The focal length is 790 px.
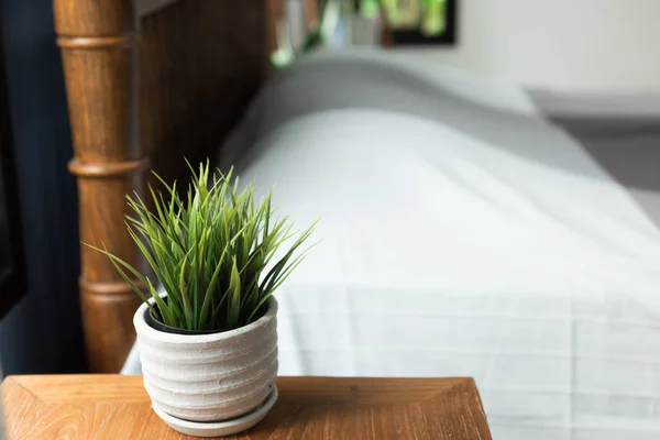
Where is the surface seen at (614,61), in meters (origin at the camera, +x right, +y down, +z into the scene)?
(1.37, -0.76, 3.80)

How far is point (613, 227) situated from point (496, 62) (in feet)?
9.51

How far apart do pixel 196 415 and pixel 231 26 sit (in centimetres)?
132

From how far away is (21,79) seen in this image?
0.97 m

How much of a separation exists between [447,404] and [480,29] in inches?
131

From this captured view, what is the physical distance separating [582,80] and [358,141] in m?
2.95

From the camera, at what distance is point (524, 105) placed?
192 centimetres

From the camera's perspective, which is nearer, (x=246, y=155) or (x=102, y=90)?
(x=102, y=90)

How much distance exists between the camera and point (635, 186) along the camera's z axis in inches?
50.2

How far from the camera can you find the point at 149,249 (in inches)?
40.4

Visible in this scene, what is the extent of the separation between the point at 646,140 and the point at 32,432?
1333mm

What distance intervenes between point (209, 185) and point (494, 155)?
0.50 m

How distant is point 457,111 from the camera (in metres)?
1.61

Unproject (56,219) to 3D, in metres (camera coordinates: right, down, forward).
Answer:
(-0.37, 0.00, 1.08)

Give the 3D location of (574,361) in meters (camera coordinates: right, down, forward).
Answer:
(0.29, 0.17, 0.95)

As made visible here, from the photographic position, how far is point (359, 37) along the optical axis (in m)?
3.16

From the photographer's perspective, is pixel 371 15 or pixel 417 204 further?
pixel 371 15

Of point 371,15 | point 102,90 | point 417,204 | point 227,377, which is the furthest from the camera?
point 371,15

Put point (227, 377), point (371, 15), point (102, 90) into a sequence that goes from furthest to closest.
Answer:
point (371, 15) → point (102, 90) → point (227, 377)

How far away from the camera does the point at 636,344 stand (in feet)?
3.11

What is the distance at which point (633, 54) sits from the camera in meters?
3.79

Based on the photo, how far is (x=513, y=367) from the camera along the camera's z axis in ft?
3.13
